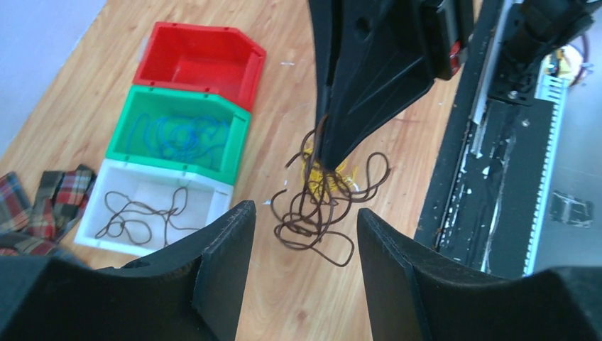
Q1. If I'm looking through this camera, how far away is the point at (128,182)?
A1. 47.2 centimeters.

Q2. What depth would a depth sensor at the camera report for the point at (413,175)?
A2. 48.1 centimeters.

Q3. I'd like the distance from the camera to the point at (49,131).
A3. 54.2 centimeters.

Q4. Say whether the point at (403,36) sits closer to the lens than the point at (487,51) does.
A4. Yes.

